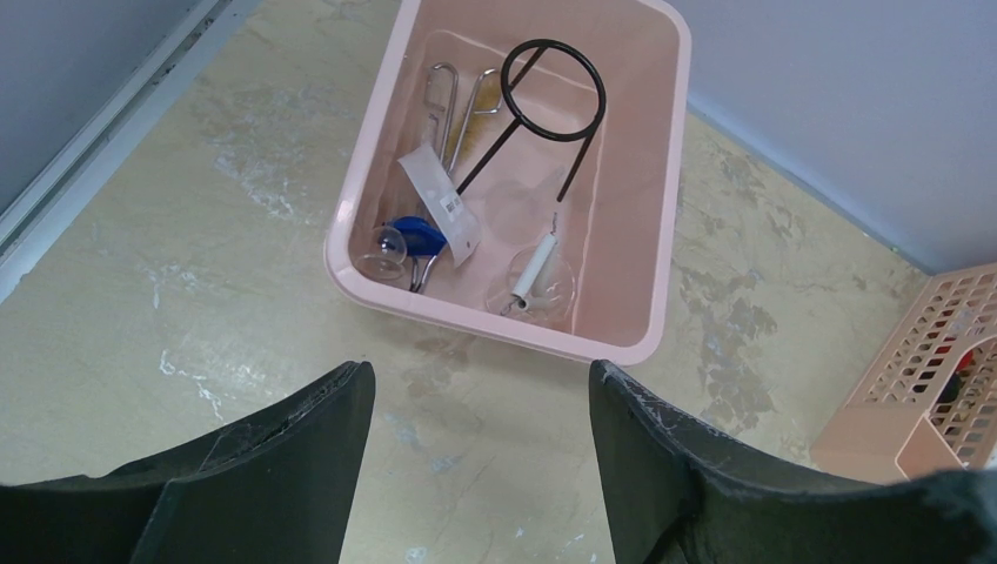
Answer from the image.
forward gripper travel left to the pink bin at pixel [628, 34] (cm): 35.0
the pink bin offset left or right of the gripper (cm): right: 10.9
